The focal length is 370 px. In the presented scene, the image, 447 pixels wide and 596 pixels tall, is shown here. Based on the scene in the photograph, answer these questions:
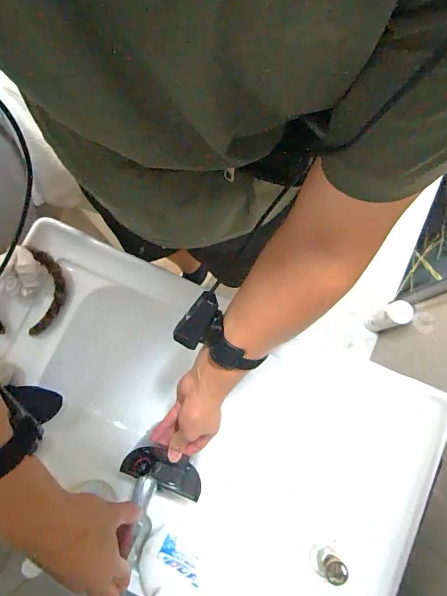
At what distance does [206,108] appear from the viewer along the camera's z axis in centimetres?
25.7

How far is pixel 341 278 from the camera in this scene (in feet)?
1.116

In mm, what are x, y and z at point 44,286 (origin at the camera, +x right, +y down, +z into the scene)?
(-327, -21, 678)

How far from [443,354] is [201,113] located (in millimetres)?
893

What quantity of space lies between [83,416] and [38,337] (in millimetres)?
167

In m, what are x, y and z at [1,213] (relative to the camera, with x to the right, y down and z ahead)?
(-0.457, -0.173, 0.763)

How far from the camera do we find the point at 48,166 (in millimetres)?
790

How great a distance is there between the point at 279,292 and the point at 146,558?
438 mm

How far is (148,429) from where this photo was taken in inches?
28.88

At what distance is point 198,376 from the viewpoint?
1.606 ft

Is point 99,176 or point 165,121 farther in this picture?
point 99,176

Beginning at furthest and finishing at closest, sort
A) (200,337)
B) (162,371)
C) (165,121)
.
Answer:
(162,371)
(200,337)
(165,121)

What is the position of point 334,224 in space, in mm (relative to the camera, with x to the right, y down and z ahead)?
(96, -64, 324)

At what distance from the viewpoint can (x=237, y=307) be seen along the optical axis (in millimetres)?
425

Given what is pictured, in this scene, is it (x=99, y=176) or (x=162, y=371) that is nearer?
(x=99, y=176)

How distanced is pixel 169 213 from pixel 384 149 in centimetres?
26.2

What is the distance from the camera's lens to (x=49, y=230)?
0.664 metres

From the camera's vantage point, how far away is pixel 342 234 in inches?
12.68

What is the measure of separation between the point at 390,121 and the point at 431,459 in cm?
59.4

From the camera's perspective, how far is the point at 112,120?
27.0 cm

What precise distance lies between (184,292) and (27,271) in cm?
28.0

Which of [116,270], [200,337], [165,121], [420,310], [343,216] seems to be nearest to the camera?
[165,121]
